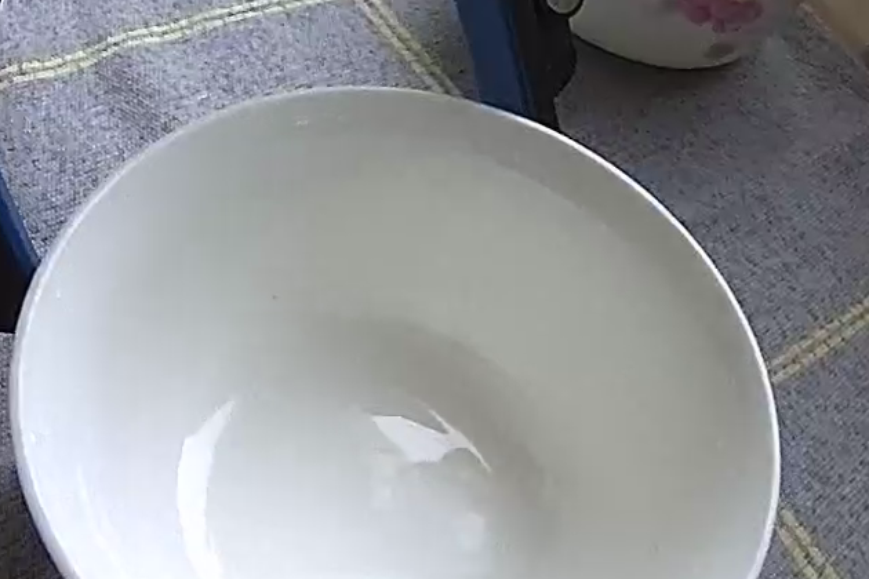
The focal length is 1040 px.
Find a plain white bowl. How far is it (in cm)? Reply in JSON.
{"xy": [397, 428], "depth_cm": 15.8}
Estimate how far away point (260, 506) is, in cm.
14.6
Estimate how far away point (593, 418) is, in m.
0.151
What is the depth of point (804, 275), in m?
0.258
